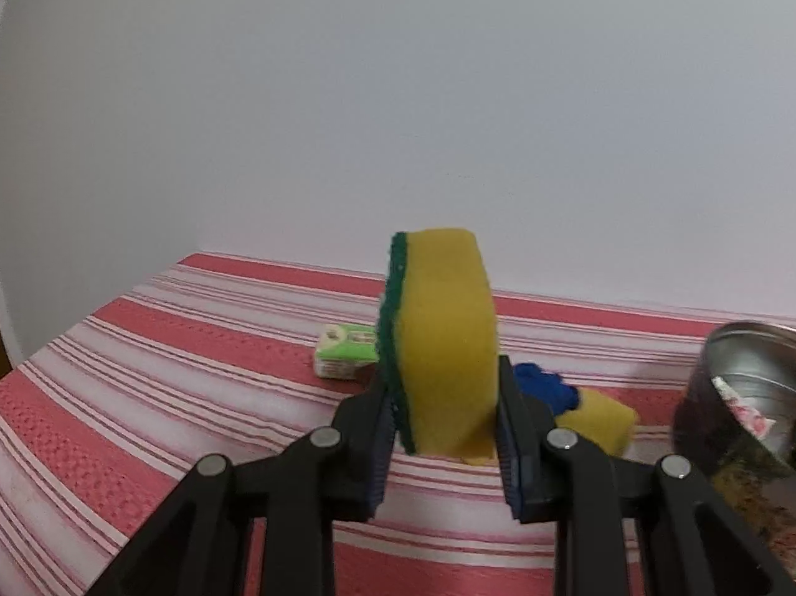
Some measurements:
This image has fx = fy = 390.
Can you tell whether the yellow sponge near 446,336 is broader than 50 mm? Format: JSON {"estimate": false}
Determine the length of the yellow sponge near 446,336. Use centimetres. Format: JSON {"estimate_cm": 7.0}
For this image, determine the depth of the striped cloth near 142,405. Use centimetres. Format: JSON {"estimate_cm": 20.1}
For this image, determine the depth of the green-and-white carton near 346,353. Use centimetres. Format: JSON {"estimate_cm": 27.2}
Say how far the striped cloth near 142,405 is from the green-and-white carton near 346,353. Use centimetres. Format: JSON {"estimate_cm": 16.6}
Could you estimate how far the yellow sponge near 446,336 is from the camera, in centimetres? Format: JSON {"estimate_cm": 9.0}
